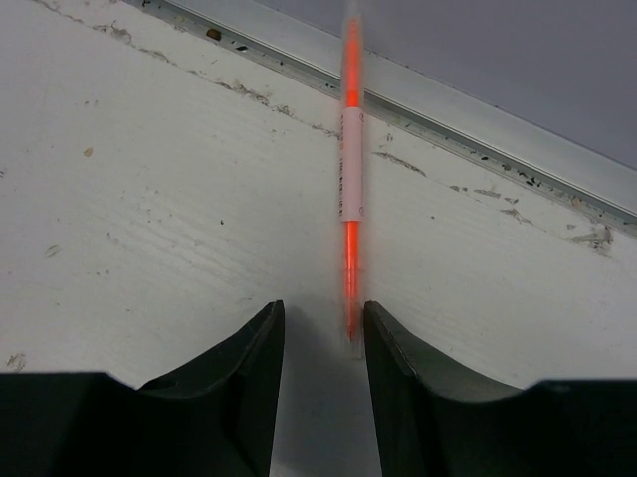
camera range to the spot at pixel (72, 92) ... 17 centimeters
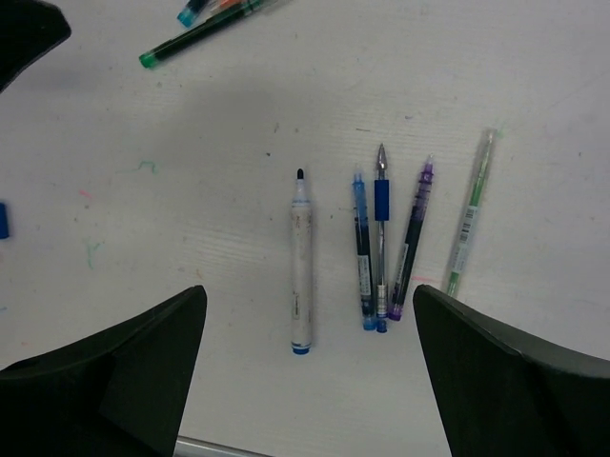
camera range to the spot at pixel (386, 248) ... 28 centimeters
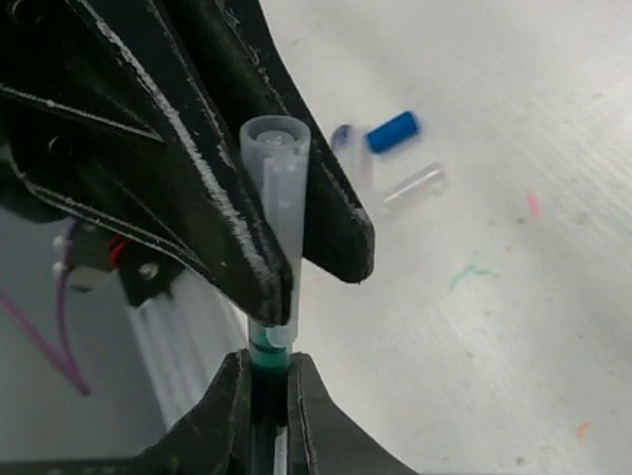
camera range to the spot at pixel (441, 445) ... 30 centimeters
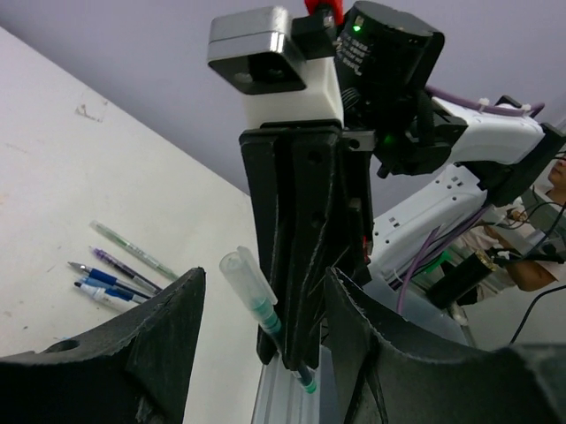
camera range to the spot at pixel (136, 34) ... 67 centimeters
